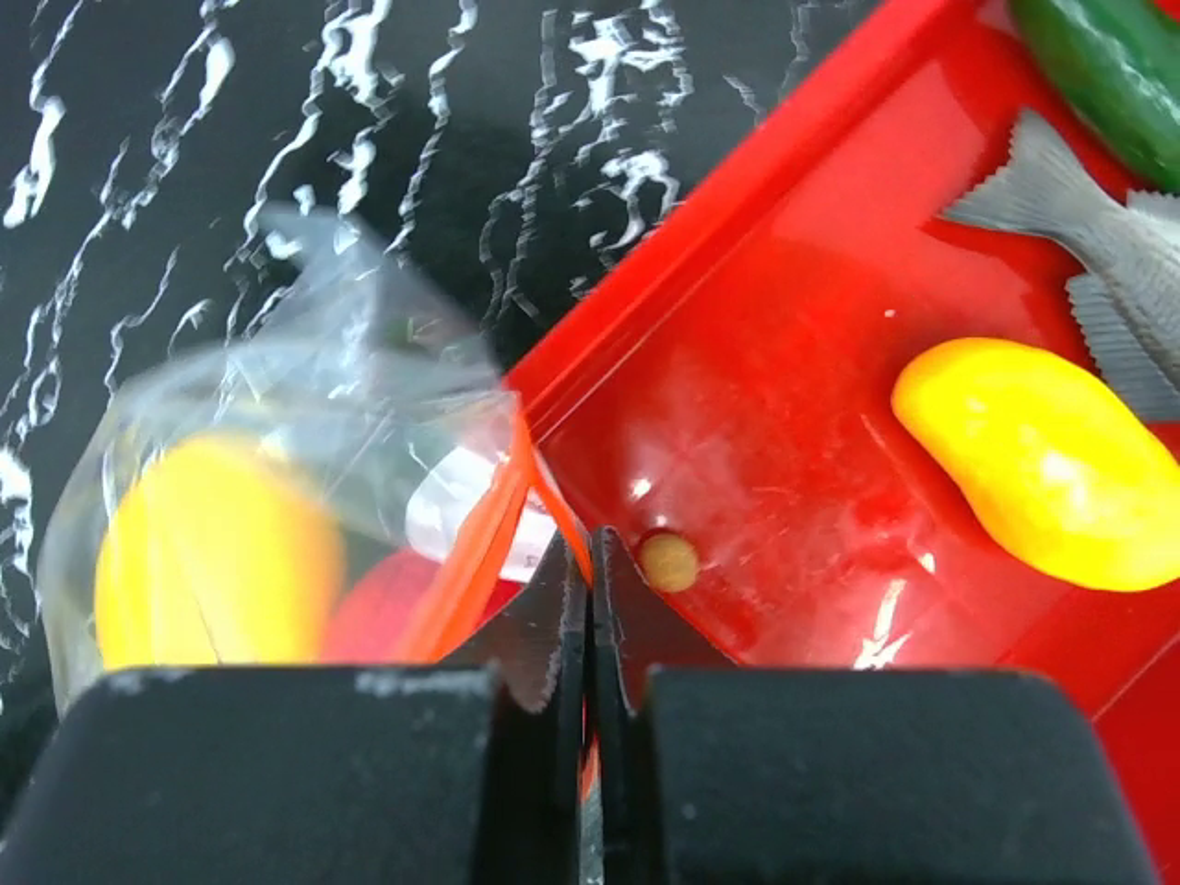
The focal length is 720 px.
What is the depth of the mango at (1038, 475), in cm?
24.9
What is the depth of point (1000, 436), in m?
0.26
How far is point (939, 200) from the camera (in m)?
0.30
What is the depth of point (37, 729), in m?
0.30
